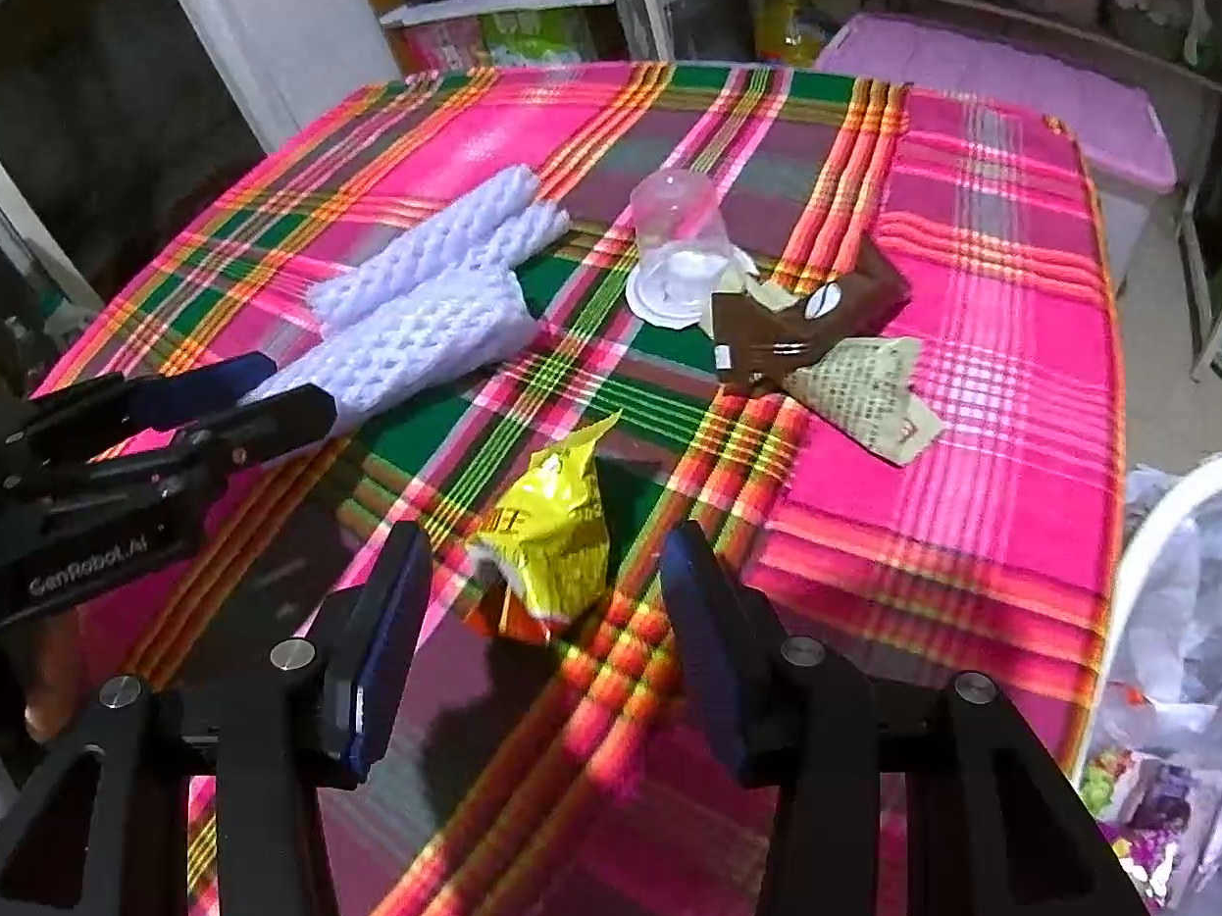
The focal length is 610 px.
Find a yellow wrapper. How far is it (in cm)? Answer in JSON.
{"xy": [549, 534], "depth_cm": 13.1}
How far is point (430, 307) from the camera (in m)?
0.20
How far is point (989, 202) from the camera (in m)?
0.19
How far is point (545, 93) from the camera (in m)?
0.37
